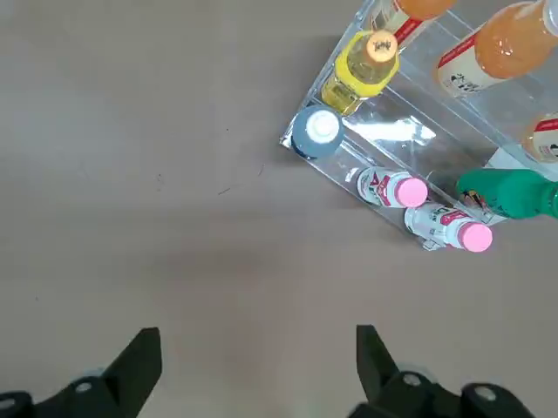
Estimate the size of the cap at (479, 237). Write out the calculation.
Physical size ≈ 4.3 cm
Opposite edges: (458, 237), (492, 237)
Apparent size = 492 − 458 = 34 px
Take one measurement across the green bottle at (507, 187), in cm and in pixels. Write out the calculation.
Physical size ≈ 6.1 cm
Opposite edges: (507, 170), (507, 217)
Apparent size = 217 − 170 = 47 px
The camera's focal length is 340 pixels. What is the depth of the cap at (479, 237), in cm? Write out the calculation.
Depth = focal length × physical size ÷ apparent size = 340 × 4.3 ÷ 34 = 43.0 cm
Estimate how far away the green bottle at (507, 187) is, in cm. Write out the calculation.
Depth = focal length × physical size ÷ apparent size = 340 × 6.1 ÷ 47 = 44.1 cm
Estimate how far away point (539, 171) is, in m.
0.44
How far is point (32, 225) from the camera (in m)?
0.66
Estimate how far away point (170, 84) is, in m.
0.62
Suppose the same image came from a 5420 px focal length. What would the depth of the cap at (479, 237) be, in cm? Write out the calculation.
Depth = focal length × physical size ÷ apparent size = 5420 × 4.3 ÷ 34 = 685.5 cm
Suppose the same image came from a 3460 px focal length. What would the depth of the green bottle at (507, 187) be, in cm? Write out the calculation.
Depth = focal length × physical size ÷ apparent size = 3460 × 6.1 ÷ 47 = 449.1 cm
